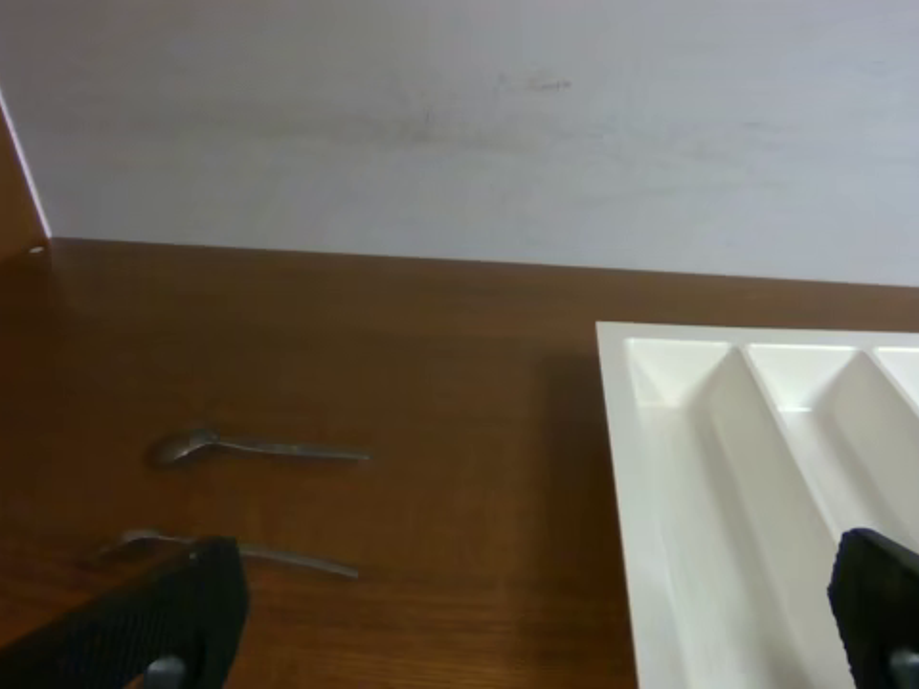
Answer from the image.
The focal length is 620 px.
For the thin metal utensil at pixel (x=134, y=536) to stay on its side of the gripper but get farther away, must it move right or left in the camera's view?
left

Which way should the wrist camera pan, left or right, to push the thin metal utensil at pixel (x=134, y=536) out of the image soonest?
right

